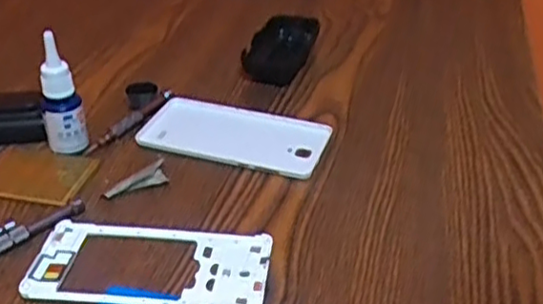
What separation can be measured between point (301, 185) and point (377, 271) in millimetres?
98

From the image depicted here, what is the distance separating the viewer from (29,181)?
474 mm

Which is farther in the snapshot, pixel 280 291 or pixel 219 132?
pixel 219 132

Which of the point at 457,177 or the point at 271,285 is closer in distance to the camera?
the point at 271,285

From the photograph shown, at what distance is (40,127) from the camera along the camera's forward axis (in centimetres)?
51.1

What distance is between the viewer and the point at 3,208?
0.457 metres

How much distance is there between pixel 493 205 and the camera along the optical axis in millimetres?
460

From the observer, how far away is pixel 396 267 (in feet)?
1.349

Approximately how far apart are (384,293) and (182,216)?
0.148m

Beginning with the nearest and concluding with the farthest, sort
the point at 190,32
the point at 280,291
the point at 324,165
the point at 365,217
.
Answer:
the point at 280,291, the point at 365,217, the point at 324,165, the point at 190,32

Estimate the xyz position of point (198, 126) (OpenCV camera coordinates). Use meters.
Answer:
(-0.060, -0.021, 0.538)

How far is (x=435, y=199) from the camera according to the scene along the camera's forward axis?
46.9cm

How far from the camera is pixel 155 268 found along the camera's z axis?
0.407m

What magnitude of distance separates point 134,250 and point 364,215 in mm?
154

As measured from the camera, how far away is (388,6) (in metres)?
0.782

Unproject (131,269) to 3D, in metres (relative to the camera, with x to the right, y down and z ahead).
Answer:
(-0.087, 0.073, 0.408)

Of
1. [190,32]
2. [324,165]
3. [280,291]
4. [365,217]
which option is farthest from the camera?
[190,32]

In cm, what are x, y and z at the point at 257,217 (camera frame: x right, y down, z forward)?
(-1.0, 4.4, 44.2)

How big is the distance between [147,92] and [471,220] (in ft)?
0.967

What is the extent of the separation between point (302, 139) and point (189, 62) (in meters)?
0.198

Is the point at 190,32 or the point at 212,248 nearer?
the point at 212,248

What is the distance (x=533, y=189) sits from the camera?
1.567 ft

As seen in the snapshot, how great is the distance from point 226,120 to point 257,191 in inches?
3.55
